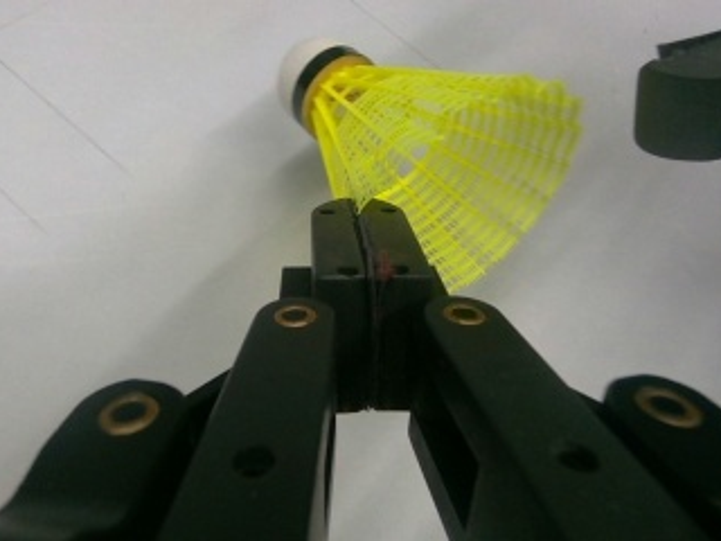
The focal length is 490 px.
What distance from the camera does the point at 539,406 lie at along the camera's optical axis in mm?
46

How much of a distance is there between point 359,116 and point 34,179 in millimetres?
108

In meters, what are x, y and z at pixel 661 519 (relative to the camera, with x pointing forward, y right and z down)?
(0.036, 0.021, 0.018)

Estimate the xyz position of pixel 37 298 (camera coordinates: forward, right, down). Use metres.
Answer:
(0.135, -0.094, 0.008)

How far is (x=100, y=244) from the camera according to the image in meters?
0.14

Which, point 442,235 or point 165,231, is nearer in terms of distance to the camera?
point 442,235

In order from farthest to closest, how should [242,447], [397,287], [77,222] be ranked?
1. [77,222]
2. [397,287]
3. [242,447]

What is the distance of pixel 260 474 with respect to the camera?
39 millimetres

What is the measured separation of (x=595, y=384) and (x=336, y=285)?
0.447 feet

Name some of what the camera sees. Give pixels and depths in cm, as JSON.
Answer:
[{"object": "shuttlecock", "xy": [447, 147], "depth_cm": 11.8}]

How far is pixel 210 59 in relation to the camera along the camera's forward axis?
0.585 feet

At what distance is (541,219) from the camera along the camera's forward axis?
0.615 feet

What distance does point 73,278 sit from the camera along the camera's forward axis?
0.14 m

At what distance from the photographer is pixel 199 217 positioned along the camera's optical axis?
0.16 meters

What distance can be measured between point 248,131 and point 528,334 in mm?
119

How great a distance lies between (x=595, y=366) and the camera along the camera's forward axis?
17.0 centimetres

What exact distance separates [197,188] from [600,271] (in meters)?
0.15

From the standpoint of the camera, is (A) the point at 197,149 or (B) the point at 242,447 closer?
(B) the point at 242,447
